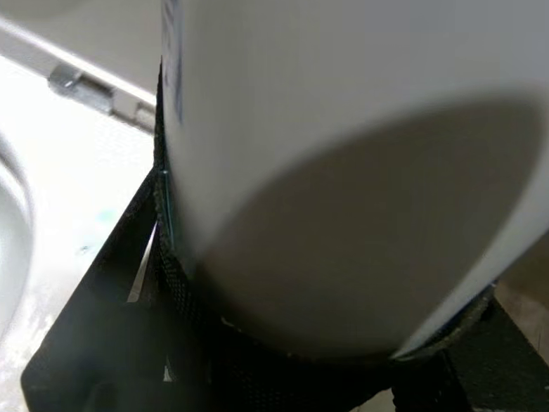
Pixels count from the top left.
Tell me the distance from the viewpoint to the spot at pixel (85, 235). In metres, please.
0.328 m.
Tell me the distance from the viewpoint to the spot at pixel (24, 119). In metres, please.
0.344 m.
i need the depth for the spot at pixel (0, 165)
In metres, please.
0.386 m.
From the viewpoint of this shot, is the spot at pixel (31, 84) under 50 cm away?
Yes.
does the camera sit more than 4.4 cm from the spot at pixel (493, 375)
Yes.
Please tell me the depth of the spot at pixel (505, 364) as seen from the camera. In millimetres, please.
82 mm.
